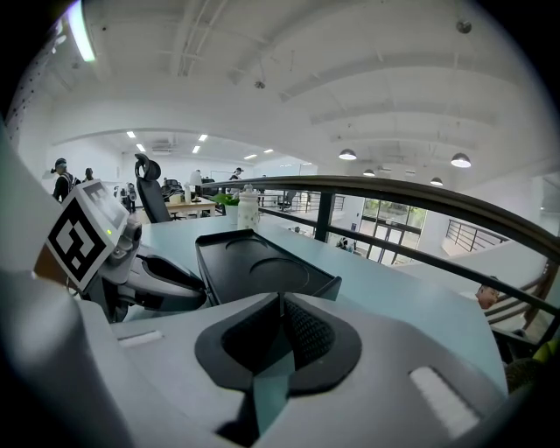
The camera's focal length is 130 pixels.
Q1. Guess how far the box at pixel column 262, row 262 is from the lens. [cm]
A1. 21.2 centimetres

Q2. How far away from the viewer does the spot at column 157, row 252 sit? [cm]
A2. 15.6 centimetres

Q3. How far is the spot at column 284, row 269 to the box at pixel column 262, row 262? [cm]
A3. 4.1 centimetres

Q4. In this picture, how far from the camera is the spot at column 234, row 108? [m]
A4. 2.438 metres

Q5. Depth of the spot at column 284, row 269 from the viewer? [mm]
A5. 193 millimetres

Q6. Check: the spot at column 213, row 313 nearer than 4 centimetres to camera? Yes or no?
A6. No

